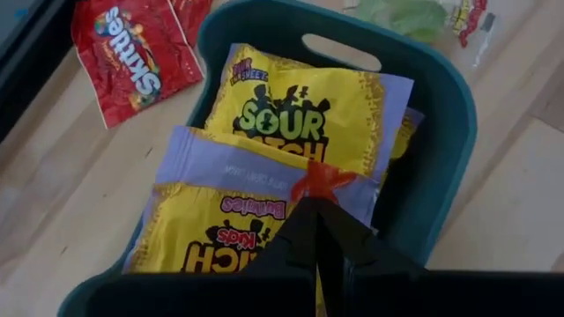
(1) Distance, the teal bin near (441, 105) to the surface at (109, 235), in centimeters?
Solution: Estimated: 18 cm.
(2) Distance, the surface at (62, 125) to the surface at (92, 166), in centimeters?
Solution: Estimated: 4 cm.
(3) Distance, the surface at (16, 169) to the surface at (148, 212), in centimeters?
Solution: Estimated: 15 cm.
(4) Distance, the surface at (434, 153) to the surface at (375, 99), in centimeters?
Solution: Estimated: 3 cm.
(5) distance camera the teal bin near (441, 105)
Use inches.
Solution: Maybe 4 in.
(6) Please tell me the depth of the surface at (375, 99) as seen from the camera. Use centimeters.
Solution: Estimated at 10 cm.
